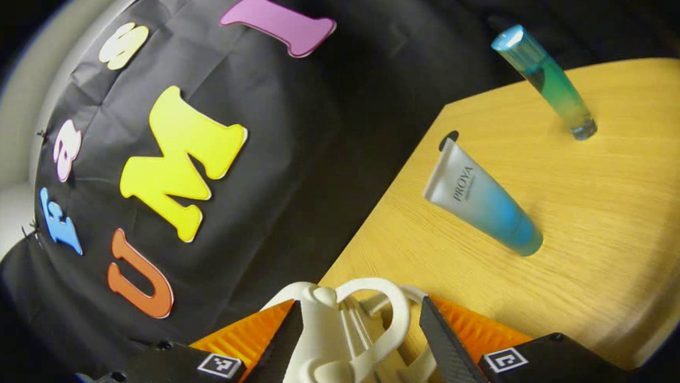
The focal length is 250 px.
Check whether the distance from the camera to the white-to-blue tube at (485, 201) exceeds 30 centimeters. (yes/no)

No.

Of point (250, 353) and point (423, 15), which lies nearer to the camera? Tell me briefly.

Point (250, 353) is closer to the camera.

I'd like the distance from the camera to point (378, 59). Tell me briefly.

48.4 centimeters, roughly.

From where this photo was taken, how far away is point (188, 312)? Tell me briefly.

Maybe 52.3 centimeters.

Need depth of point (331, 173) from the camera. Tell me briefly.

About 51.1 centimeters from the camera.

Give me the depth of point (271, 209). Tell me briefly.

Looks like 50.7 centimeters.

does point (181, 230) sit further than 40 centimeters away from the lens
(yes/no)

Yes.

